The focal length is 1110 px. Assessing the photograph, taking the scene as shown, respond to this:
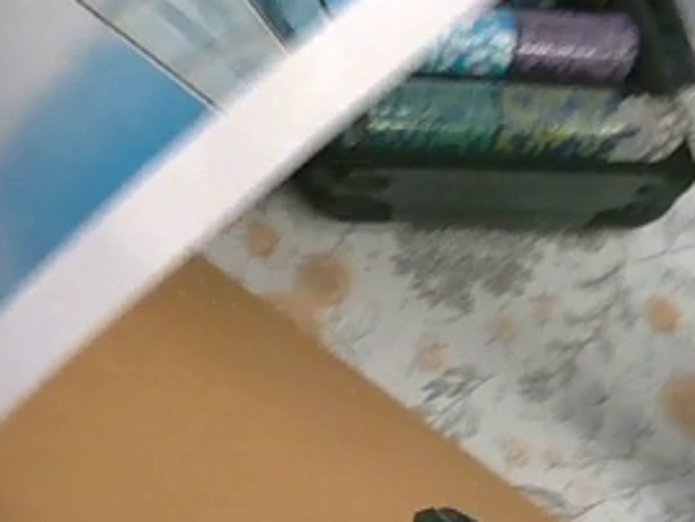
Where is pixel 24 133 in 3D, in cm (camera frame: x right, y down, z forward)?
(-5.5, -2.2, 18.7)

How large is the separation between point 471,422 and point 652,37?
24.1cm

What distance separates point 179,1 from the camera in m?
0.184

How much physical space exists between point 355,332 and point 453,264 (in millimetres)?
74

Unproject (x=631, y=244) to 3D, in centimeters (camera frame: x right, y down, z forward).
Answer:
(15.2, -0.7, 66.5)

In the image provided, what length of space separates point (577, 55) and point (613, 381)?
0.567ft

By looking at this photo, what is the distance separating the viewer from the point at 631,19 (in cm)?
66.2

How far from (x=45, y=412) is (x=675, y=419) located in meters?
0.323

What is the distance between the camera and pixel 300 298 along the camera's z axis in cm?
57.8

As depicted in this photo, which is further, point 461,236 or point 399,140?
point 461,236

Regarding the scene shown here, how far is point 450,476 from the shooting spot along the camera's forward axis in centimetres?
54.6

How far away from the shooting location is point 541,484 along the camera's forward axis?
563 mm

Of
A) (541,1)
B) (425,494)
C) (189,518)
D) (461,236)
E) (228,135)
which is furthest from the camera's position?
(541,1)

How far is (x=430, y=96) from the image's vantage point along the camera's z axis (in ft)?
1.940

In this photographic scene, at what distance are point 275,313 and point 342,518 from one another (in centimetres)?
11.1

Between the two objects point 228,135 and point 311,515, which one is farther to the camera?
point 311,515

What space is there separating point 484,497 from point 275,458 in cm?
10.2

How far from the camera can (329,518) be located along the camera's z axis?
0.514 metres

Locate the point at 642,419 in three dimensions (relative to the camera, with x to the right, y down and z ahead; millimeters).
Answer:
(146, 83, 603)

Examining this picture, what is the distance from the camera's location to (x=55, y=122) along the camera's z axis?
0.185 m

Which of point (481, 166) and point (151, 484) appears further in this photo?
point (481, 166)

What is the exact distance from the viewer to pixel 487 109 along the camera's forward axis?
597 mm

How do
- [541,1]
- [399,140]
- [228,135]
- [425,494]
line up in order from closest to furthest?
[228,135]
[425,494]
[399,140]
[541,1]
